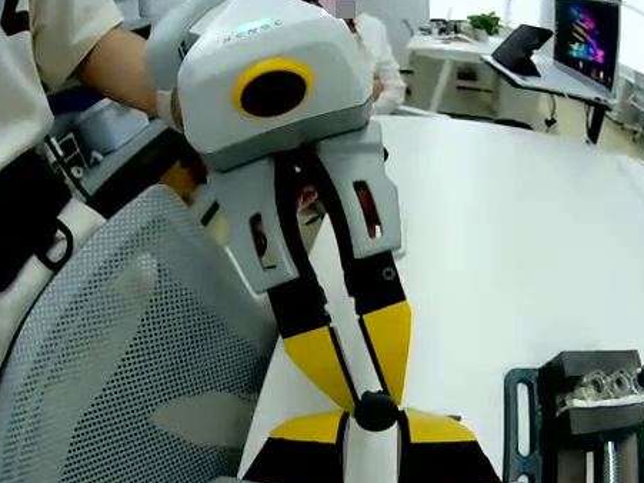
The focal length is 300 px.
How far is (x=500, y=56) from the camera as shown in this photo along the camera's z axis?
589 mm

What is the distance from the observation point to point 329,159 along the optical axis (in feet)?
0.44

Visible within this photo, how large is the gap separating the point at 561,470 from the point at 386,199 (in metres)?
0.20

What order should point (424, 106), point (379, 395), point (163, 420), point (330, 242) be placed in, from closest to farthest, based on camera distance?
point (379, 395) → point (163, 420) → point (330, 242) → point (424, 106)

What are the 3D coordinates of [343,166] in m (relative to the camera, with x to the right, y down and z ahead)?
(0.009, -0.034, 0.133)

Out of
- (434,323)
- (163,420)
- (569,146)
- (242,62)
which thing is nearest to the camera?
(242,62)

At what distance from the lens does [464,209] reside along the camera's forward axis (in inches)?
12.81

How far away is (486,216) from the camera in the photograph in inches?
12.21

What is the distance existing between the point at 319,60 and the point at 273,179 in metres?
0.06

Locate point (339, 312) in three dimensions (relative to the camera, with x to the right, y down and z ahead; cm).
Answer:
(1.4, 6.0, 25.3)

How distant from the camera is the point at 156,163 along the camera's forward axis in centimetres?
129.1

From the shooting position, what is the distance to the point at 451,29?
238.0 cm

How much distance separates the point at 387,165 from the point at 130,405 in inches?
16.27

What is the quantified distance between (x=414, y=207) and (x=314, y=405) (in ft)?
0.79

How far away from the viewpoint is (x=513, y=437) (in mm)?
142

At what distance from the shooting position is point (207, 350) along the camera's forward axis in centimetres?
22.0

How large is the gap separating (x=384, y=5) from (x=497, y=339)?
181.27 inches

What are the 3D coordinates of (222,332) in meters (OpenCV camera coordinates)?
(-0.084, 0.072, 0.232)

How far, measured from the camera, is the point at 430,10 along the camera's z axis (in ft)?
9.96

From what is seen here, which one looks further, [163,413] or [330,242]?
[330,242]

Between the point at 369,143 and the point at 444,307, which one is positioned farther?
the point at 444,307

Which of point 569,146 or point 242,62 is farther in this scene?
point 569,146

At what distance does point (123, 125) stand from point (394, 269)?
1.48 m
